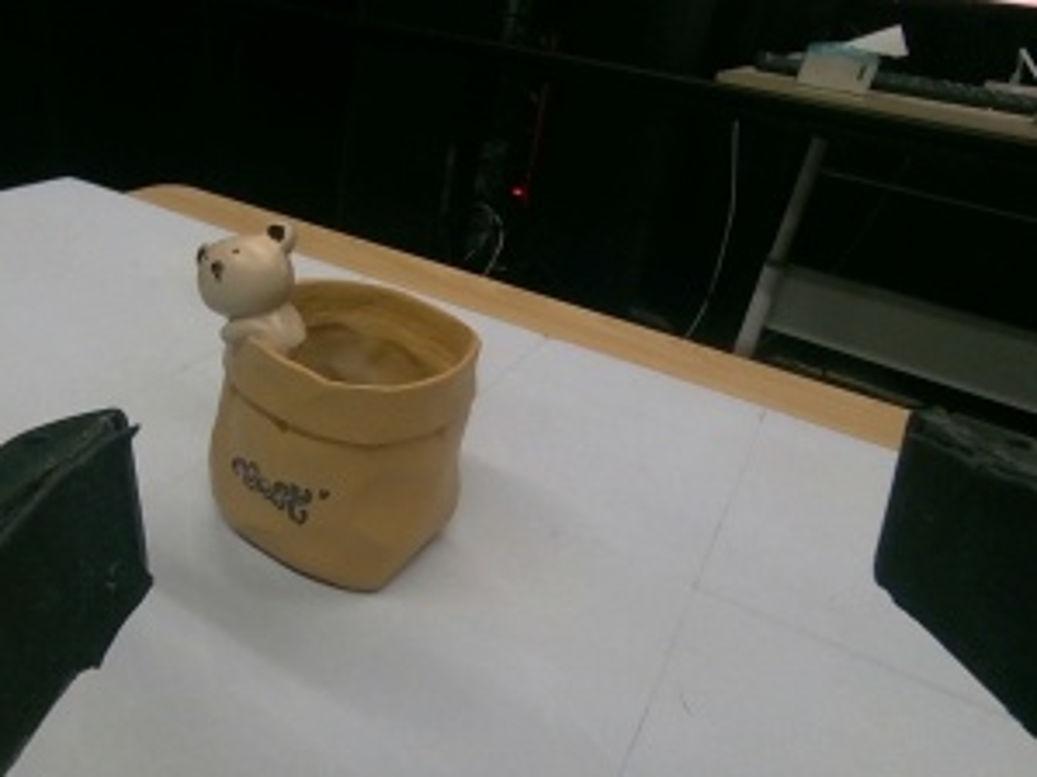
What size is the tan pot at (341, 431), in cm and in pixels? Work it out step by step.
Actual size ≈ 9.9 cm
Edges: (315, 576), (365, 285)
Apparent size = √((365 - 315)² + (576 - 285)²) = 295 px
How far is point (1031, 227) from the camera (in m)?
1.429
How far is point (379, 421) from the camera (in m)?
0.208
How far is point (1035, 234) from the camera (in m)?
1.430
